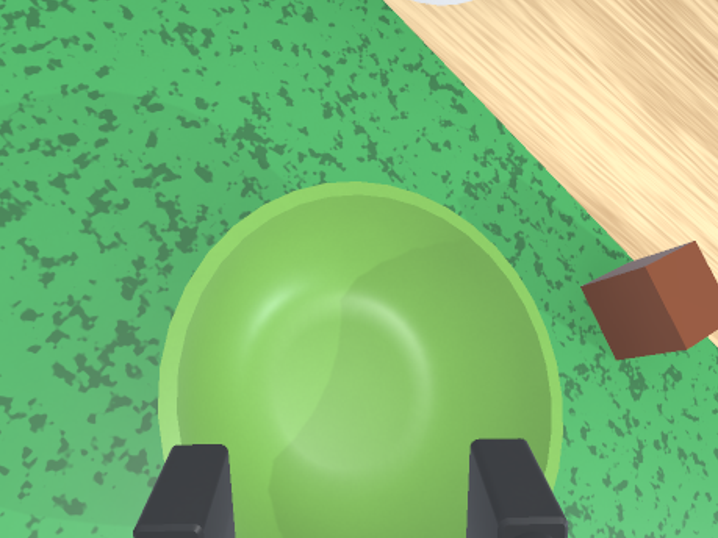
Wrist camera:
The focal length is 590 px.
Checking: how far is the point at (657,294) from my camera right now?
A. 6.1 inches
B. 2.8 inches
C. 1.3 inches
A.

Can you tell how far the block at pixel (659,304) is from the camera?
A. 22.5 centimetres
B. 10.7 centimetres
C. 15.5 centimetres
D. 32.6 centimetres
C.

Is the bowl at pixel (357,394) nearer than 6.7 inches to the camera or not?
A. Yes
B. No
A.

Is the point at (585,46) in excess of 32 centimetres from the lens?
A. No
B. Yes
A.

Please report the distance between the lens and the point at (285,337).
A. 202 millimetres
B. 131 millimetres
B.

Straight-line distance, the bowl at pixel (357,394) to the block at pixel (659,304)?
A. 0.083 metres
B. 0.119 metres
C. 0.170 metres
A.

